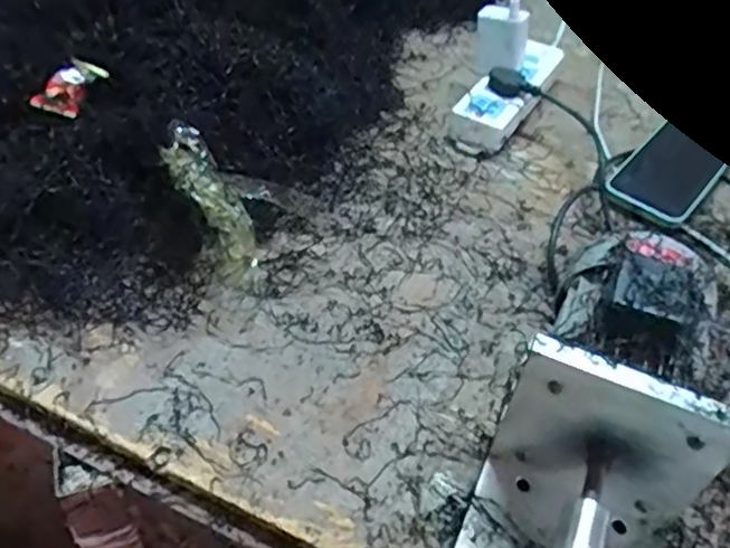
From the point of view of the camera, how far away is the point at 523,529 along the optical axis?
1.312 feet

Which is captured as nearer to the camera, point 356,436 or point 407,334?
point 356,436

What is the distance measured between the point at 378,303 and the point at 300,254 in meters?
0.080

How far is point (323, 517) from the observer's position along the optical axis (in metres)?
0.406

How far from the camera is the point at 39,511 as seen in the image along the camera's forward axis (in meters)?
1.138

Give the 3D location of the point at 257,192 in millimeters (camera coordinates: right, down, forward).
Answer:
(-87, -66, 544)

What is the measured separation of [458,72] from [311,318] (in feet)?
1.351

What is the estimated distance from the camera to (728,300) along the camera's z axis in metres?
0.555

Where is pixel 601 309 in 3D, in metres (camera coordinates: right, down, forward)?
(0.138, 0.021, 0.390)

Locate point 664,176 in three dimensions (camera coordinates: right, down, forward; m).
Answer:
(0.290, -0.095, 0.647)

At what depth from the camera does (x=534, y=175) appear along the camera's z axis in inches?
25.91

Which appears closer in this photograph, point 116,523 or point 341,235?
point 116,523

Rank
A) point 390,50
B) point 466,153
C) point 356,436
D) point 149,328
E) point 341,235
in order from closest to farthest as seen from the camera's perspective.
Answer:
point 356,436 < point 149,328 < point 341,235 < point 466,153 < point 390,50

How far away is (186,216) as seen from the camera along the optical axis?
522mm

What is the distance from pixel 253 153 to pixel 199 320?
166 millimetres

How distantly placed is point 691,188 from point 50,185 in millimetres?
567

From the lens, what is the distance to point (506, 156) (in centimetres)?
67.6

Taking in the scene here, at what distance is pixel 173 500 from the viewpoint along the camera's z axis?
1.386 feet

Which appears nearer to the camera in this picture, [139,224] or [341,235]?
[139,224]

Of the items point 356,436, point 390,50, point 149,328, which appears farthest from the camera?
point 390,50

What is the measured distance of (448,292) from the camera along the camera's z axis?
21.40 inches

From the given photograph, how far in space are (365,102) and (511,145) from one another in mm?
157

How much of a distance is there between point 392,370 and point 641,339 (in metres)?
0.179
